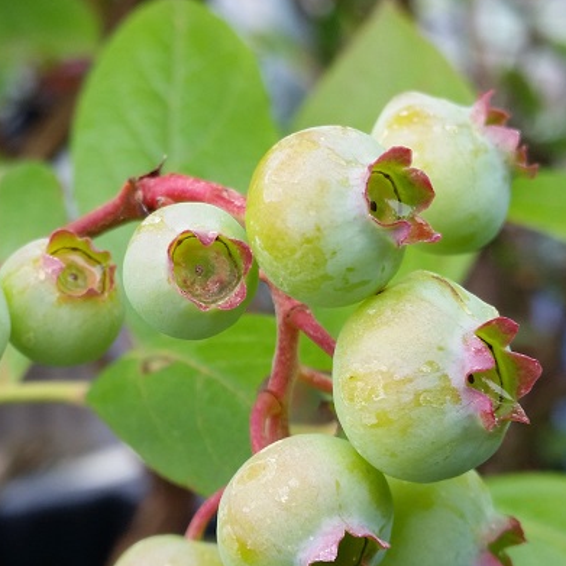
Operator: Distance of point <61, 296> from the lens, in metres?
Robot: 0.097 metres.
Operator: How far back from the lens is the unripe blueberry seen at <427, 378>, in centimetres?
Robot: 8.4 centimetres.
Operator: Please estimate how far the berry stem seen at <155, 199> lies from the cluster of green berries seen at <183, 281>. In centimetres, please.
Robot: 0.9 centimetres.
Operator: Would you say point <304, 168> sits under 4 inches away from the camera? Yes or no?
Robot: Yes.
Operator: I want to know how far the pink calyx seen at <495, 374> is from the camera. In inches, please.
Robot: 3.4 inches.
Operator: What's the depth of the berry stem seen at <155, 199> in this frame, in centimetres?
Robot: 9.7 centimetres.
